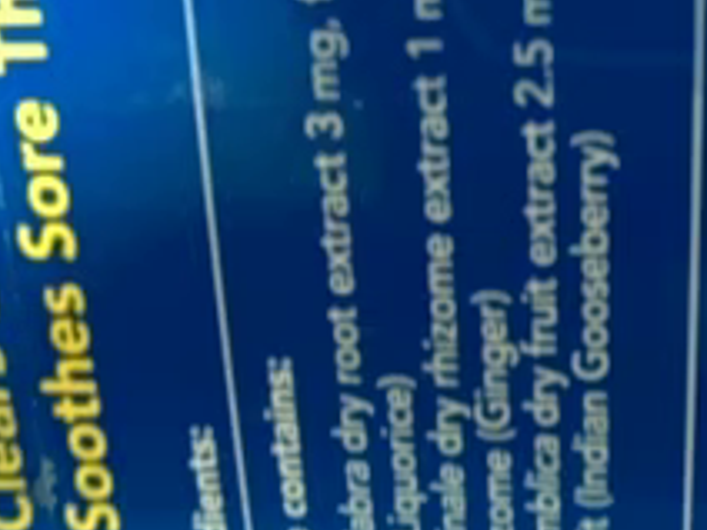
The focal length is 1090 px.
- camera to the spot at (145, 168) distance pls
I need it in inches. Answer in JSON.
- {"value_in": 2.2}
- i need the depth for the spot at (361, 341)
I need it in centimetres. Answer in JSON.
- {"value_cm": 5.7}
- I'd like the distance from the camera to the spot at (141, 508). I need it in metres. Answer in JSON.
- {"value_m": 0.064}
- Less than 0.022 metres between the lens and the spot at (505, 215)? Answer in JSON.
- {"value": false}
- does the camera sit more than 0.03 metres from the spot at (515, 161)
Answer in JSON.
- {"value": true}
